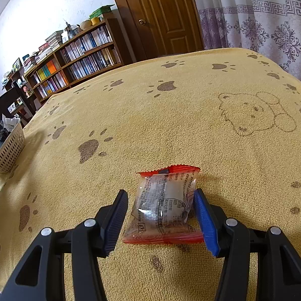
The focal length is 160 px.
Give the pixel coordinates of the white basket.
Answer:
[9, 150]

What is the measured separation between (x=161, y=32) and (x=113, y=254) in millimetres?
1758

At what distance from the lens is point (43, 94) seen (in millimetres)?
1899

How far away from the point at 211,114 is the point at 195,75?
0.467 ft

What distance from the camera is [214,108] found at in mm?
193

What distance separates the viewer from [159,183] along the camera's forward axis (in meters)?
0.112

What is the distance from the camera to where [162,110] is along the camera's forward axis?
8.77 inches

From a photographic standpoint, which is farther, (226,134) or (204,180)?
(226,134)

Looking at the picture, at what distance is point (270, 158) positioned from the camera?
119 millimetres

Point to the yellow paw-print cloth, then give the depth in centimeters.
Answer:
(187, 117), 19.6 centimeters

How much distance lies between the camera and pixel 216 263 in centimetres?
8.1

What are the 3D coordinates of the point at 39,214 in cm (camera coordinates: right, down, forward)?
(-15.5, 8.6, 16.1)

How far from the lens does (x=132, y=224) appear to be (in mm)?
105

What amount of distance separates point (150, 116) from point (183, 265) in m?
0.189

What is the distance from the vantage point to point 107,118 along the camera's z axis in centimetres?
26.1

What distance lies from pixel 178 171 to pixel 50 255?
0.105 metres

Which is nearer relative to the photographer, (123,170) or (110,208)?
(110,208)

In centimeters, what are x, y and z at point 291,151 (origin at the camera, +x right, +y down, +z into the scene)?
(14.7, 0.1, 11.2)

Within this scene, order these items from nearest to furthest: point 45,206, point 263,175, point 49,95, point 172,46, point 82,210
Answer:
point 263,175 → point 82,210 → point 45,206 → point 172,46 → point 49,95
